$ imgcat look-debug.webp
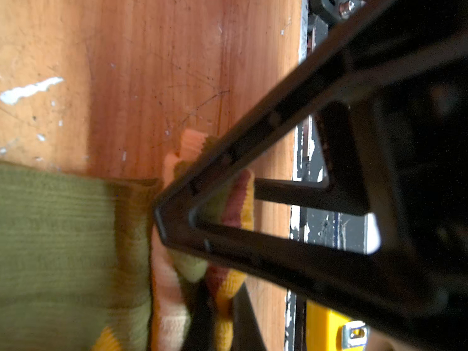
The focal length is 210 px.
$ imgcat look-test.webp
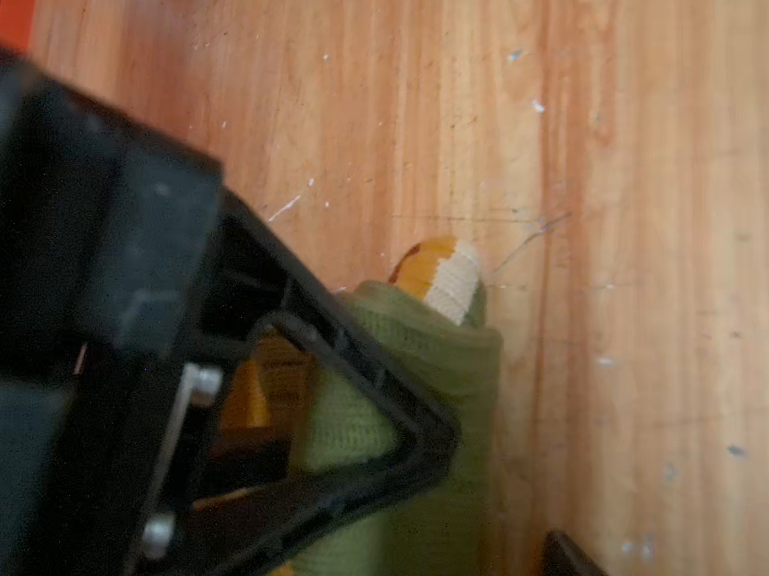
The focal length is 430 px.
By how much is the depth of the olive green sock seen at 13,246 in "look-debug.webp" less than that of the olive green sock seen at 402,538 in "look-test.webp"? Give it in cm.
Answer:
3.1 centimetres.
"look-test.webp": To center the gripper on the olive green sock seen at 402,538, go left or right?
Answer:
Right.
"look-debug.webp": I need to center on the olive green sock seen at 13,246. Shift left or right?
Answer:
Left.
